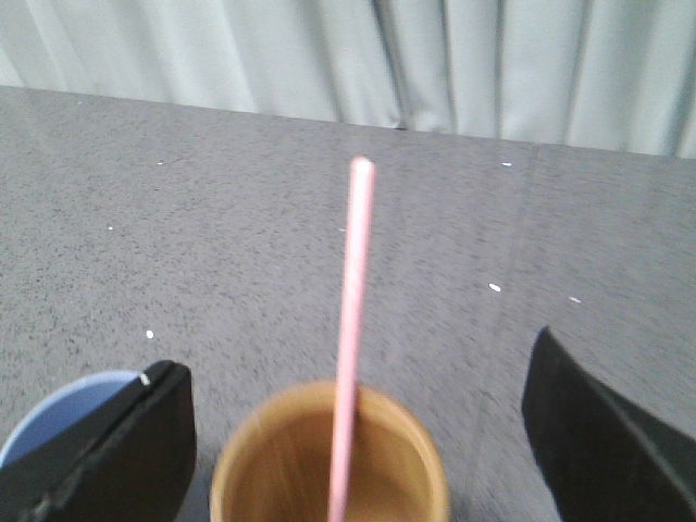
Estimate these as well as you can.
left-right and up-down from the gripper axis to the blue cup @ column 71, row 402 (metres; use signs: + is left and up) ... 0.136, -0.091
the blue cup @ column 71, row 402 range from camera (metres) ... 0.262
